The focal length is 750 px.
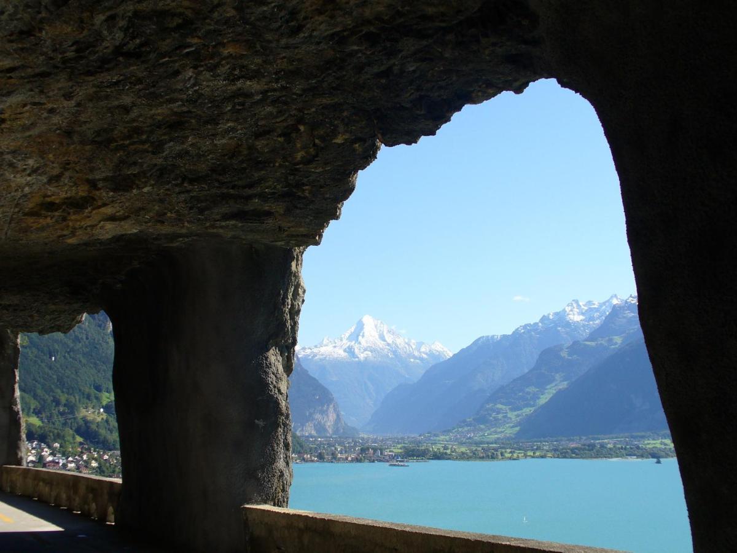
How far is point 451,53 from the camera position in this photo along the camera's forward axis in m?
4.90

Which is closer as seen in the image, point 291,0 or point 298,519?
point 291,0

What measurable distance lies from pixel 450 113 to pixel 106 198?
316 cm

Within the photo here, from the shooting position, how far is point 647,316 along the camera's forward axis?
3.53m

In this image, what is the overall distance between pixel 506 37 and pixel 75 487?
11.9 metres

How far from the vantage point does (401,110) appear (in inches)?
228

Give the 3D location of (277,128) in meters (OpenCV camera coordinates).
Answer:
(-0.71, -1.15, 5.86)

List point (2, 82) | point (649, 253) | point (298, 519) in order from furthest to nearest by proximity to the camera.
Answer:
point (298, 519) → point (2, 82) → point (649, 253)

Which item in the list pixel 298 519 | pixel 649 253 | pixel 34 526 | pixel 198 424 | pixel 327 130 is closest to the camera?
pixel 649 253

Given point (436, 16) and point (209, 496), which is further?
point (209, 496)

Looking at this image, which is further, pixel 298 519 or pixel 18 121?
pixel 298 519

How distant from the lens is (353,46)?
4730 millimetres

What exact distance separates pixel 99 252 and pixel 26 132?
4005 millimetres

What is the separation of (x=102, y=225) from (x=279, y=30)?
3762 millimetres

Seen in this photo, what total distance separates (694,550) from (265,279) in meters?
6.33

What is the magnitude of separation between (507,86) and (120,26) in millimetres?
2771

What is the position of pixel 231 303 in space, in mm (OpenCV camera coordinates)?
(-1593, 311, 8766)

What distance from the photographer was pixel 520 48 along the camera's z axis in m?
4.89

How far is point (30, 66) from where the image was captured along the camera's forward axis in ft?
14.1

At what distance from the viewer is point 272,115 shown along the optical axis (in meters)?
5.64

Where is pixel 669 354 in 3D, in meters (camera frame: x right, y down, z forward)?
(1.35, 0.35, 3.38)

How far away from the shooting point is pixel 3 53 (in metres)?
4.07

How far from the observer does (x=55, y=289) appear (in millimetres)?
10992
